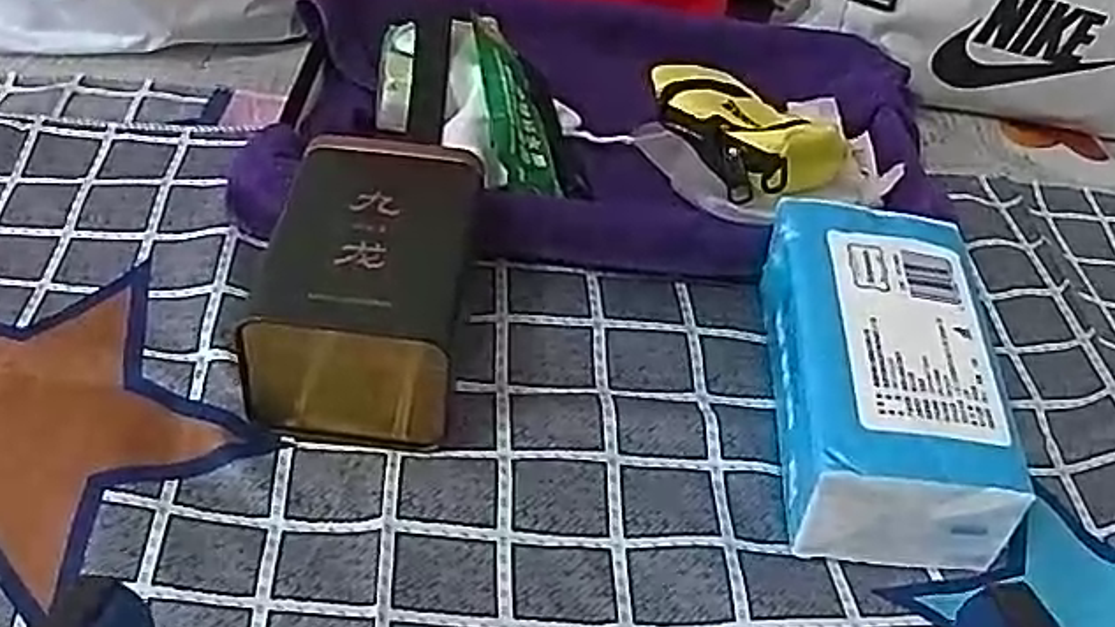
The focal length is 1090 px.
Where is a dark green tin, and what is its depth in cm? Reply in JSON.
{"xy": [361, 293], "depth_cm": 39.1}
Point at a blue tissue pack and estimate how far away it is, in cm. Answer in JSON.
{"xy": [899, 377], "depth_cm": 40.0}
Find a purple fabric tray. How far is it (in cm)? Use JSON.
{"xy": [605, 39], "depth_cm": 64.4}
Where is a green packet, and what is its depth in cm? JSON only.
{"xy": [520, 125], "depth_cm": 53.5}
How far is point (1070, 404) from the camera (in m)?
0.48
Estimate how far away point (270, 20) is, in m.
0.60
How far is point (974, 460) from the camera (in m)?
0.38
